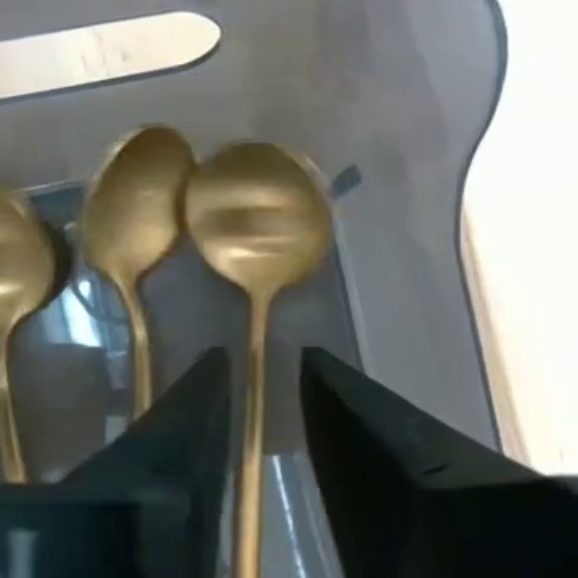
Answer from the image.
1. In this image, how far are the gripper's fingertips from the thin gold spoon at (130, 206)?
2.3 inches.
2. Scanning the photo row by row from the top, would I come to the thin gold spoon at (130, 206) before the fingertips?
Yes.
